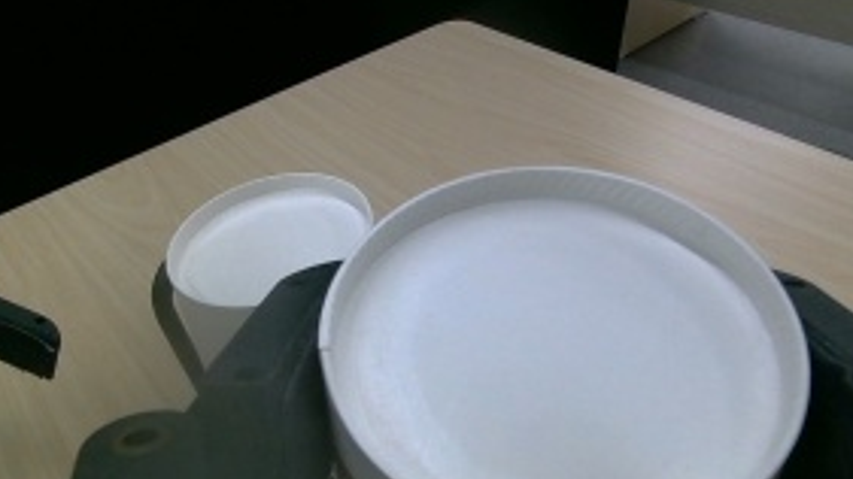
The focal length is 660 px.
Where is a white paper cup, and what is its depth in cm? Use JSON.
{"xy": [289, 222], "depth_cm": 17.9}
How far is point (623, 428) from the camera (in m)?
0.07
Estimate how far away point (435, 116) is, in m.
0.51
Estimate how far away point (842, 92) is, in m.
1.73
